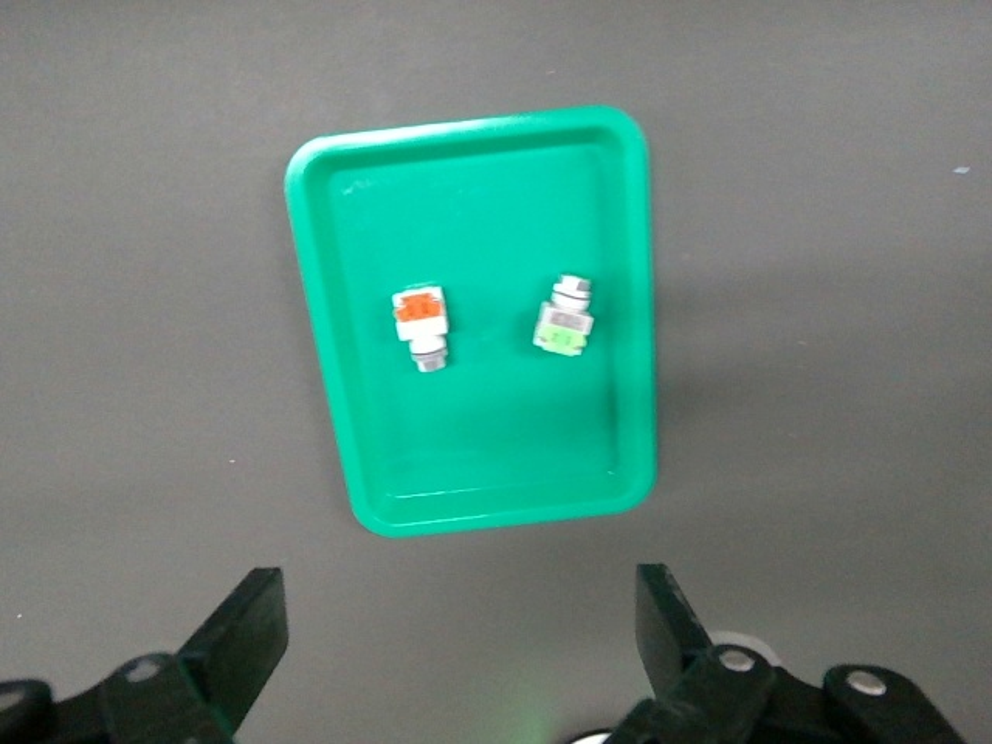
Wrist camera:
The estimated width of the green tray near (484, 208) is two hundred sixty-three millimetres.
